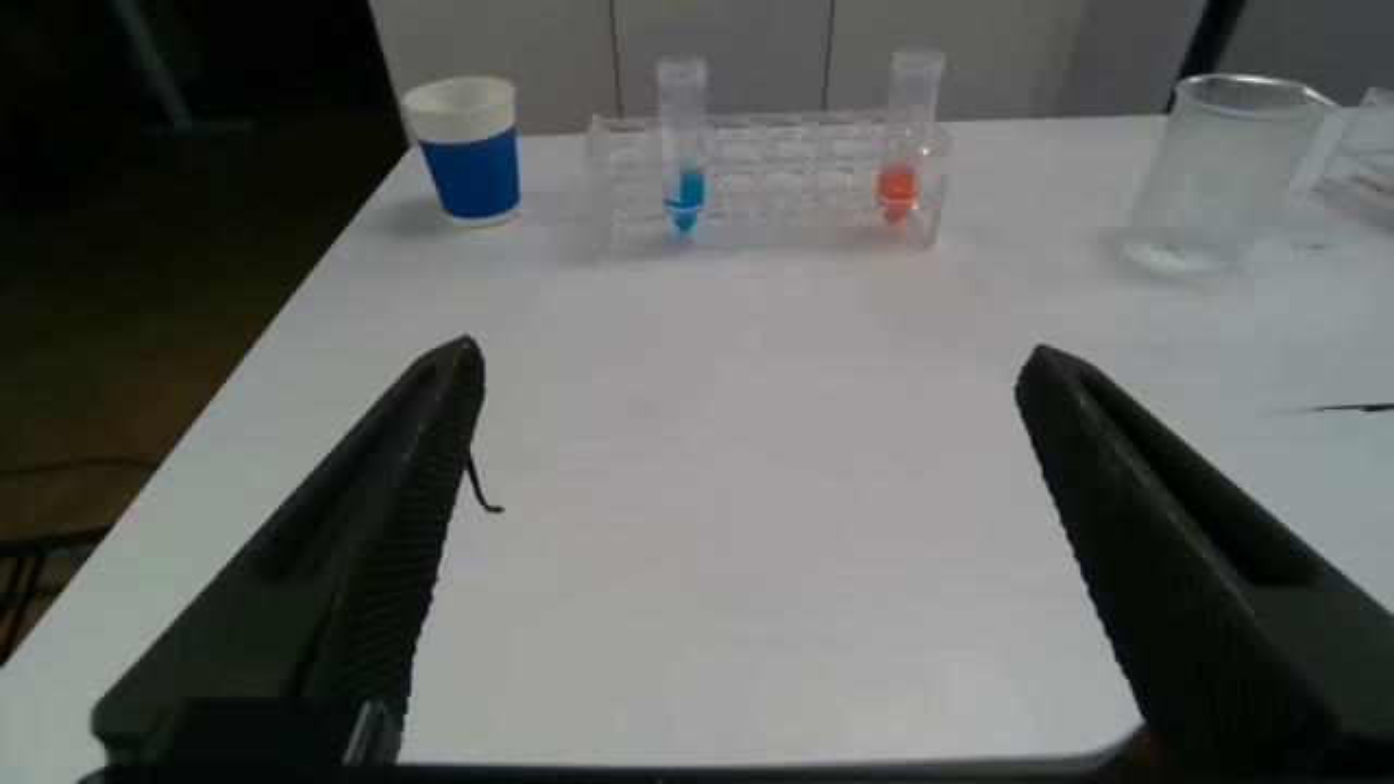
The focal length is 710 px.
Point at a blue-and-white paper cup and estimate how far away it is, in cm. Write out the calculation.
Location: (467, 181)
Endpoints: (457, 79), (466, 225)
Size in pixels = sqrt((466 - 457)^2 + (225 - 79)^2) = 146 px
True size ≈ 10.6 cm
Distance = focal length * true size / size in pixels = 710 * 10.6 / 146 = 51.5 cm
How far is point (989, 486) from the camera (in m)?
0.321
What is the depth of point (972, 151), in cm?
61.0
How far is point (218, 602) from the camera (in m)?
0.069
